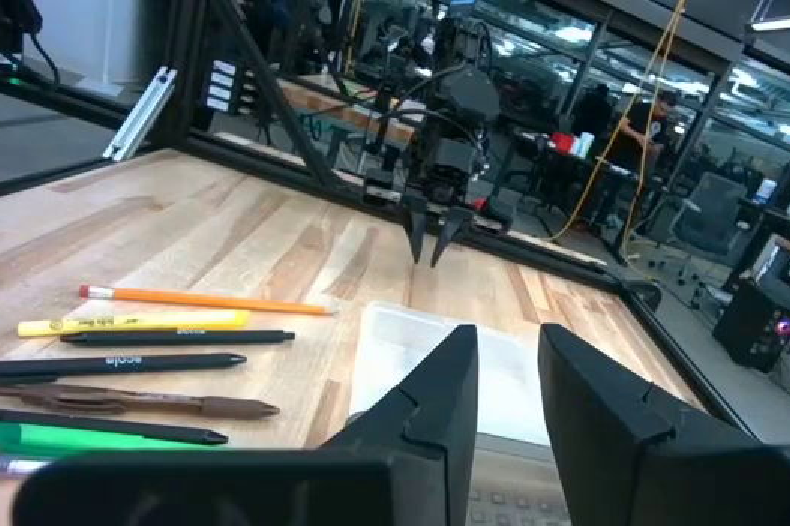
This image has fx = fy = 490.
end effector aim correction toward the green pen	21.9 centimeters left, then 10.5 centimeters down
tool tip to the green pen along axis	9.5 centimeters
